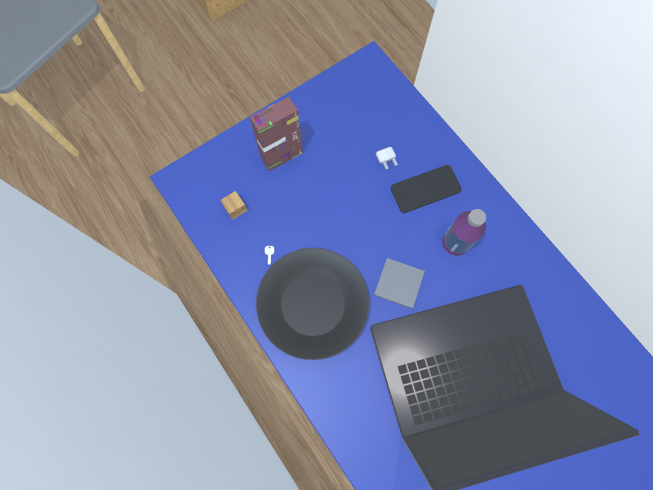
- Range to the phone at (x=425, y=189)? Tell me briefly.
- About 41.2 inches from the camera.
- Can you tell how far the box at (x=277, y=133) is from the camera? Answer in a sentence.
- I'd say 37.4 inches.
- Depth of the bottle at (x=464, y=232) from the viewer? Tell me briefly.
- About 35.5 inches.
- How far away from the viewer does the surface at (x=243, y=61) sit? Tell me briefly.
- About 82.3 inches from the camera.
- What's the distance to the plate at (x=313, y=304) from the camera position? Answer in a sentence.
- Its depth is about 38.6 inches.
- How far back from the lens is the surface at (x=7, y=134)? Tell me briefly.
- About 78.4 inches from the camera.
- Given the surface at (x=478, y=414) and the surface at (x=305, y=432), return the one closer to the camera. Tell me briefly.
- Going with the surface at (x=478, y=414).
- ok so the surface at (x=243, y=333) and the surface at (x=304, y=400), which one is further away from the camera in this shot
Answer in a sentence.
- That's the surface at (x=243, y=333).
